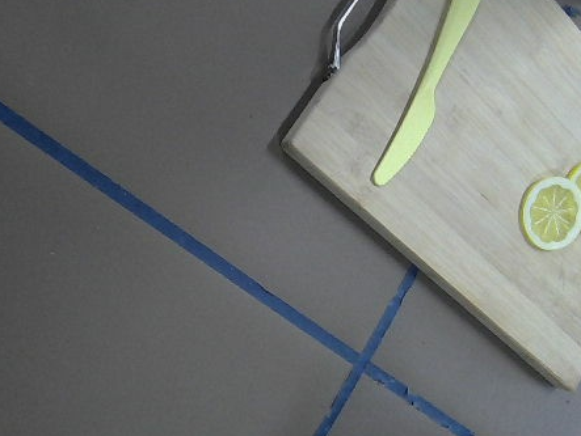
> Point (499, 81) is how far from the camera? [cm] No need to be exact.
Somewhere near 49 cm.
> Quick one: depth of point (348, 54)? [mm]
Its depth is about 441 mm.
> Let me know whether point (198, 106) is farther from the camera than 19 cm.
Yes.
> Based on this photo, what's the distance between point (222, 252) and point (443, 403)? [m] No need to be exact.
Around 0.22 m.
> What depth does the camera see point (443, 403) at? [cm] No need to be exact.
It's roughly 49 cm from the lens.
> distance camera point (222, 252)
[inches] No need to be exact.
Somewhere near 16 in.
